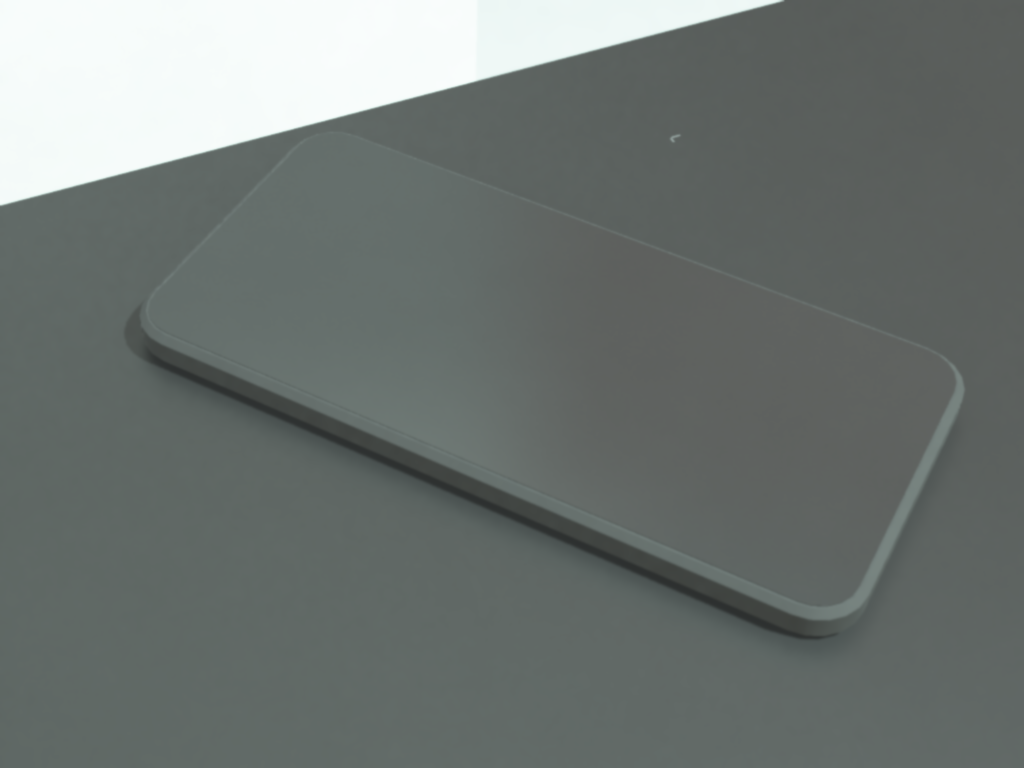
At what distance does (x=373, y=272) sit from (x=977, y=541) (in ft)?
0.448

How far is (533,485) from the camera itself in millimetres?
338

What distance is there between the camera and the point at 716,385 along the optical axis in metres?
0.358

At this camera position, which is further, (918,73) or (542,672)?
(918,73)

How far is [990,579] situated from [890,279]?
8.3 centimetres

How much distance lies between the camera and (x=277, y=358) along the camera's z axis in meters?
0.359

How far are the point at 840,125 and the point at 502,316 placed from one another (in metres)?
0.114

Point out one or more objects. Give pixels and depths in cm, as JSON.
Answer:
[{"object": "phone", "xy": [568, 375], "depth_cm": 35.9}]

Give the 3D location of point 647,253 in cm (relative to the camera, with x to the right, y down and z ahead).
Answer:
(3.0, -2.9, 38.5)

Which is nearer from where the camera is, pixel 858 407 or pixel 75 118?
pixel 858 407

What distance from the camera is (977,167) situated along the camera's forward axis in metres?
0.422

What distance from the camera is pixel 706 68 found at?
17.51 inches

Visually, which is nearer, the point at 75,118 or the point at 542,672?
the point at 542,672

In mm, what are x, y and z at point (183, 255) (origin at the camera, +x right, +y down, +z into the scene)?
(-73, -29, 391)

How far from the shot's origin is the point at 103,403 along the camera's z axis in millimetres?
360

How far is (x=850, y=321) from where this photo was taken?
372 mm

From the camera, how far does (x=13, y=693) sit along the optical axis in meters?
0.312

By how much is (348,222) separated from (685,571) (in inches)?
4.53
